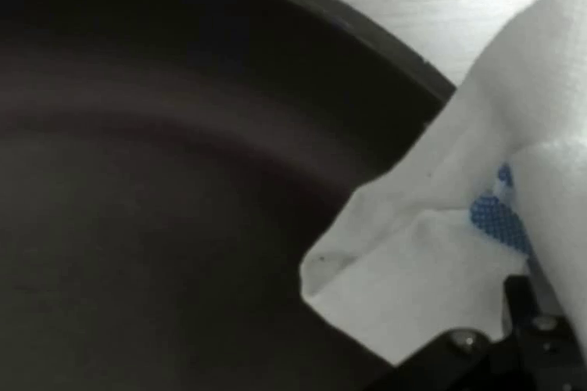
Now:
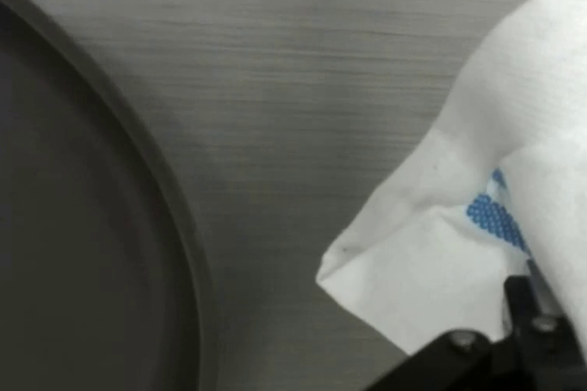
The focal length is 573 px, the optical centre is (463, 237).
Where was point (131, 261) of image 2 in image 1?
hidden
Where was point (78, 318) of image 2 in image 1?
out of view
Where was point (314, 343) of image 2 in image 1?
out of view
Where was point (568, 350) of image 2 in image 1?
on the gripper
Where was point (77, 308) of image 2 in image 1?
out of view
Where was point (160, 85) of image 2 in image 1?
hidden
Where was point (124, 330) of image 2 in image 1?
out of view
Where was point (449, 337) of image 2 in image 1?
on the gripper
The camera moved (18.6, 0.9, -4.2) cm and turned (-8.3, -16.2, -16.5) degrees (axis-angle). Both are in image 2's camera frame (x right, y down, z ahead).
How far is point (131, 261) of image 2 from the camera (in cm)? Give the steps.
In image 1: hidden, so can't triangulate
Estimated depth ~ 26.9 cm
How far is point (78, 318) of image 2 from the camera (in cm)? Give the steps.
In image 1: out of view, so can't triangulate
Estimated depth ~ 27.3 cm
